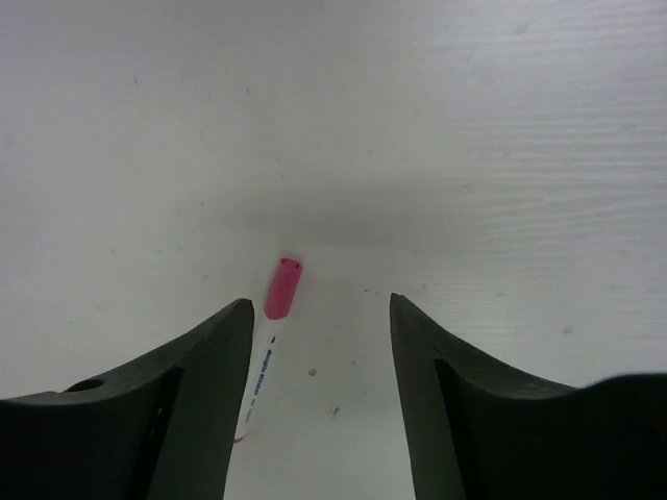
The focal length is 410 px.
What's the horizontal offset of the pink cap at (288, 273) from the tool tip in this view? It comes to 1.9 cm left.
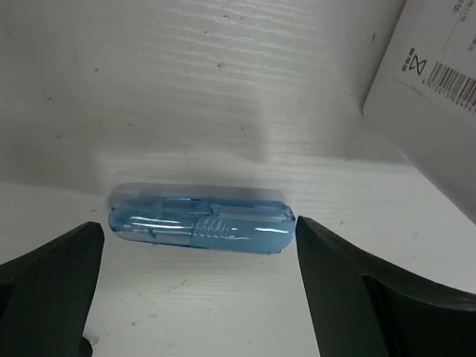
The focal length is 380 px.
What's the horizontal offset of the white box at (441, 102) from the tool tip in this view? It comes to 7.7 cm right.
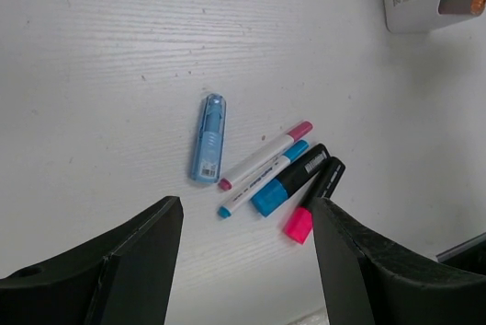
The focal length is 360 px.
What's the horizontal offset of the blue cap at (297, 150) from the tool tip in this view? It comes to 4.7 cm right.
